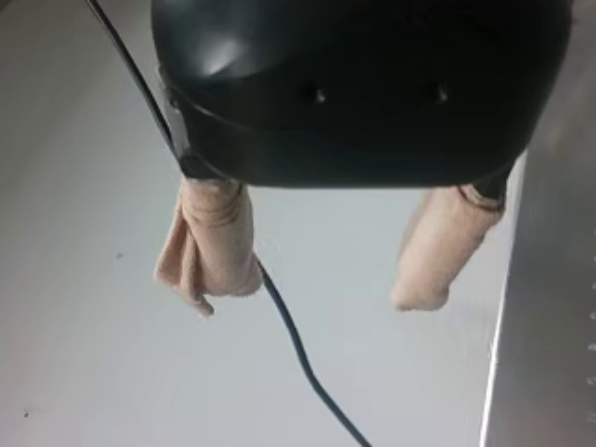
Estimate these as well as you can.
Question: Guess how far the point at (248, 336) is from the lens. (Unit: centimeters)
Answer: Depth: 116.1 centimeters.

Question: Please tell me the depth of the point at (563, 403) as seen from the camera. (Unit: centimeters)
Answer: Maybe 29.6 centimeters.

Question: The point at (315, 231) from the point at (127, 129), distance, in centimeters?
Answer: I get 77.7 centimeters.

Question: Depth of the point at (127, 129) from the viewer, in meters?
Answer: The camera is 1.694 meters from the point at (127, 129).

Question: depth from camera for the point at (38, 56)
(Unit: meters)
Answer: About 2.104 meters from the camera.

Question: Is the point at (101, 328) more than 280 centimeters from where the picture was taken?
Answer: no

